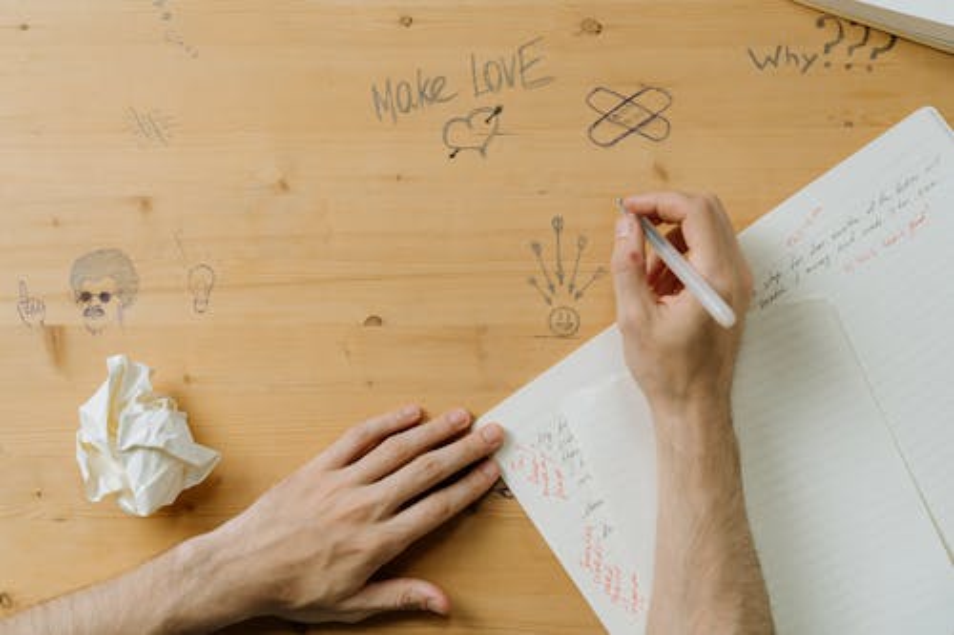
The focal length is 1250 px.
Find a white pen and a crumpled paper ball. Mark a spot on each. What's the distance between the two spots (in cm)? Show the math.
White pen: pixel (685, 271), depth ≈ 77.9 cm
Crumpled paper ball: pixel (138, 443), depth ≈ 81.3 cm
Gap in the image plane ≈ 36.7 cm
Depth gap = 81.3 - 77.9 = 3.4 cm
Distance = √(gap in the image plane² + depth gap²) = √(36.7² + 3.4²) = 36.9 cm
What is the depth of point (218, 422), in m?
0.852
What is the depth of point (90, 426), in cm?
83.0
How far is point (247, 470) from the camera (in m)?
0.847
